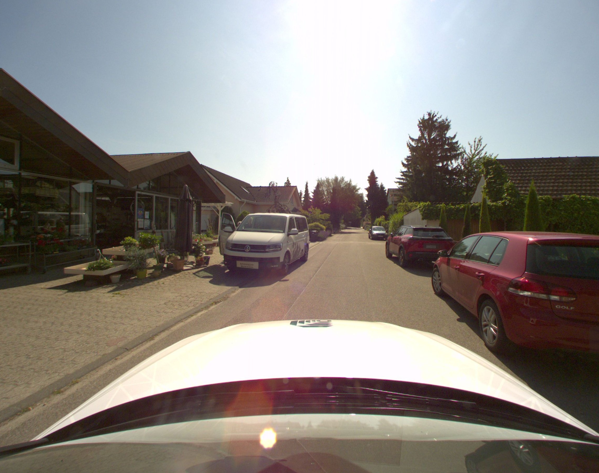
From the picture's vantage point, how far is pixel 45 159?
28.1 feet

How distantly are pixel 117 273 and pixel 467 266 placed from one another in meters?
7.68

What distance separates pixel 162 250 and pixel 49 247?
110 inches

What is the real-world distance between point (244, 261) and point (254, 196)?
26478mm

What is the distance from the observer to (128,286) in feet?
19.5

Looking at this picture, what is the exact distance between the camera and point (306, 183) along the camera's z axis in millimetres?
46616

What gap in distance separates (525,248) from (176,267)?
26.2 ft

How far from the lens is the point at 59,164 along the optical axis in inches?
344

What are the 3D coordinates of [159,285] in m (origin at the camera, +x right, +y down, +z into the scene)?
(-3.25, 1.11, 6.08)

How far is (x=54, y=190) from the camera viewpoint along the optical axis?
8.64 m

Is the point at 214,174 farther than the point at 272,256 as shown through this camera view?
Yes

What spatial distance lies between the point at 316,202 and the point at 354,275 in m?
38.7

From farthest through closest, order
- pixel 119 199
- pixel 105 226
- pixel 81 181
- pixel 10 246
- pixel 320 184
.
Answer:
1. pixel 320 184
2. pixel 119 199
3. pixel 105 226
4. pixel 81 181
5. pixel 10 246

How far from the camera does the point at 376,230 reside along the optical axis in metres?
26.1

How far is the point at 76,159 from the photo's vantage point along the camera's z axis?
26.7 feet

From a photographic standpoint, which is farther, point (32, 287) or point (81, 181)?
point (81, 181)

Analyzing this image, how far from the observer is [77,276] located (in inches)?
268

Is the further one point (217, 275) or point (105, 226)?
point (105, 226)

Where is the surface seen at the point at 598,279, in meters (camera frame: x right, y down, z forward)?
(2.88, 0.41, 2.37)

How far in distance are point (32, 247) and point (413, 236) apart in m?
11.8

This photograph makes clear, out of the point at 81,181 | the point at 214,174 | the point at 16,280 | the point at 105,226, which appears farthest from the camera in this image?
the point at 214,174

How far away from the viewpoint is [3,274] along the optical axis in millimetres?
6695

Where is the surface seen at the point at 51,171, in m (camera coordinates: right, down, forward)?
(-8.77, -2.29, 9.16)
